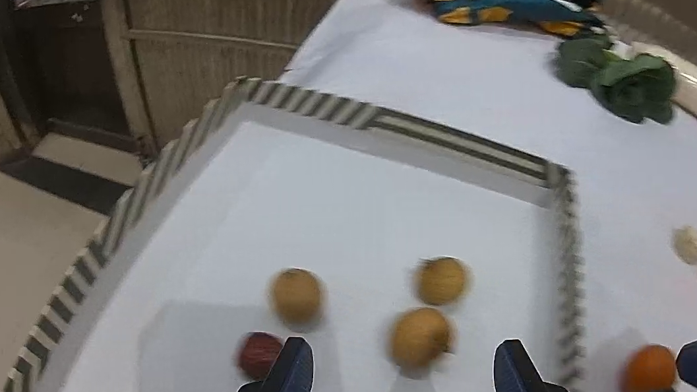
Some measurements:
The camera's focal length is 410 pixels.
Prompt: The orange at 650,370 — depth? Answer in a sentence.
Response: The distance between the lens and the orange at 650,370 is 17.2 cm.

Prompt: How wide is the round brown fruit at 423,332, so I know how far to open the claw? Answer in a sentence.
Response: A grasp on the round brown fruit at 423,332 requires a jaw opening of about 2.8 cm.

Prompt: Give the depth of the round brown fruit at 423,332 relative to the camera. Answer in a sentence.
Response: Looking through the camera, the round brown fruit at 423,332 is about 16.4 cm away.

